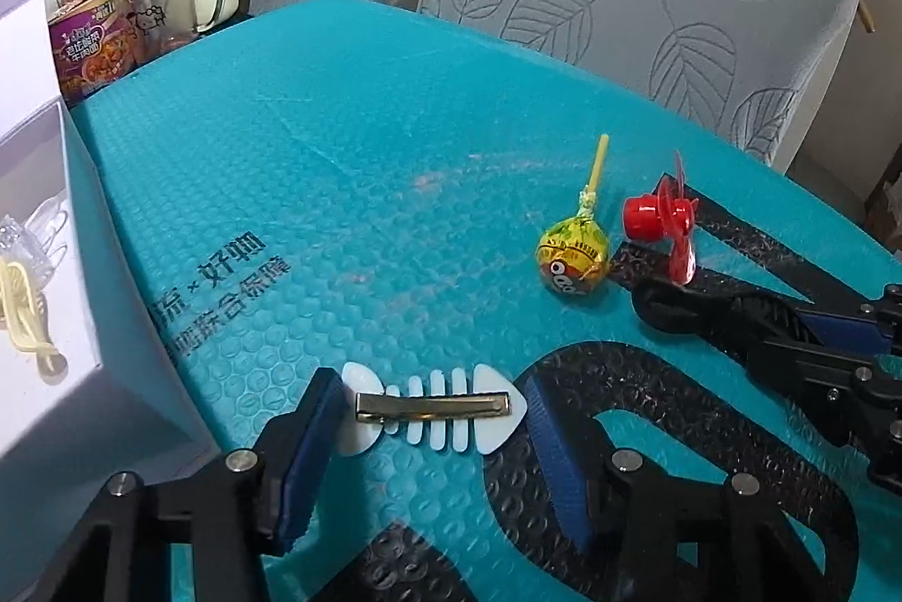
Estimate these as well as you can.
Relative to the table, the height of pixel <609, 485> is 0.041 m.
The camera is 0.124 m above the table.
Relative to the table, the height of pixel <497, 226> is 0.000 m.
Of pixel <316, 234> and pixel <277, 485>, pixel <316, 234> is lower.
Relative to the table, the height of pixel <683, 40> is 0.019 m.
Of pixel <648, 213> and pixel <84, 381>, pixel <84, 381> is higher.
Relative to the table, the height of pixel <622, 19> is 0.015 m.
